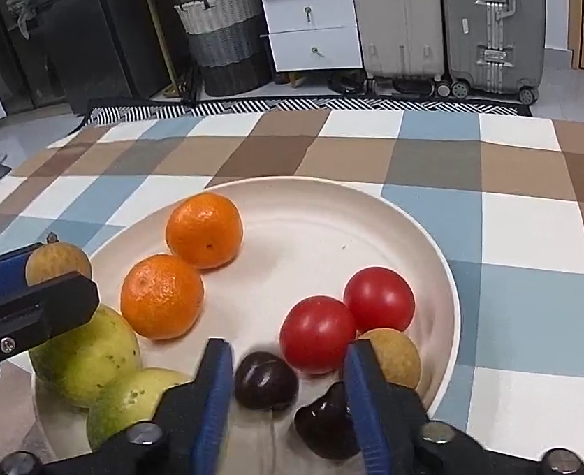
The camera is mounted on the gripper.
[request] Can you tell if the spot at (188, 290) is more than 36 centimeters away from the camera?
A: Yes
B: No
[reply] B
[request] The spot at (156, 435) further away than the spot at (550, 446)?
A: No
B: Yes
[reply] A
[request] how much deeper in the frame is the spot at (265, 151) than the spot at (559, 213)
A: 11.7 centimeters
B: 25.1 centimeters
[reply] A
